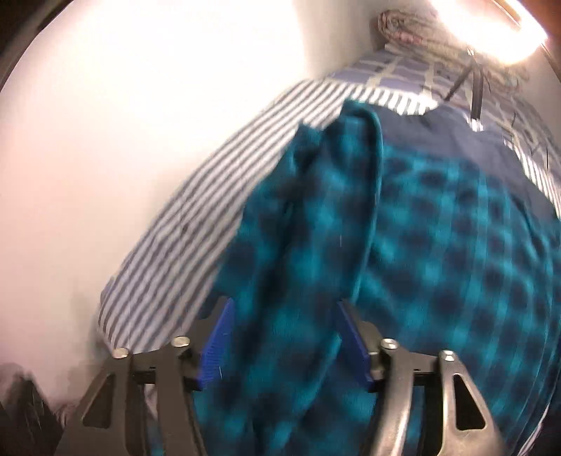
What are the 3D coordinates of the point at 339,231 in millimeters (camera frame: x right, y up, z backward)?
(57, 10, -203)

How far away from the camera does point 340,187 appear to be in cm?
22.1

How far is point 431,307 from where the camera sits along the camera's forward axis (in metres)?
0.159

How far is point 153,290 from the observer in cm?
26.0

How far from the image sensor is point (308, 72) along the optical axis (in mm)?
472

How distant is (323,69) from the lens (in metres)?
0.506

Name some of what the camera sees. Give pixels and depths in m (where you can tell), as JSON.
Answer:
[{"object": "white wall", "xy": [122, 140], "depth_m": 0.247}, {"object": "rolled patterned cloth", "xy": [406, 25]}]

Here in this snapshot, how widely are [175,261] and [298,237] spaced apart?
0.182 metres

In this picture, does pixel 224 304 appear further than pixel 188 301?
No

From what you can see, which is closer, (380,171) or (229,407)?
(229,407)

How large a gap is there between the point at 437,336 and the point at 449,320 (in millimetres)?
21

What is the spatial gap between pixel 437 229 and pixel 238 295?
0.226 metres

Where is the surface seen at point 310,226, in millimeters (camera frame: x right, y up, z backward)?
(29, 14, -203)

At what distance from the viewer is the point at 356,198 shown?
21.4 cm

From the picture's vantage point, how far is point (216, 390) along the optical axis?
6.53 inches

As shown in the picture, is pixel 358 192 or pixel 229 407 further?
pixel 358 192

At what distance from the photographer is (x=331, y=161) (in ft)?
0.766

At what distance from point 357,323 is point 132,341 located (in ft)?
0.983
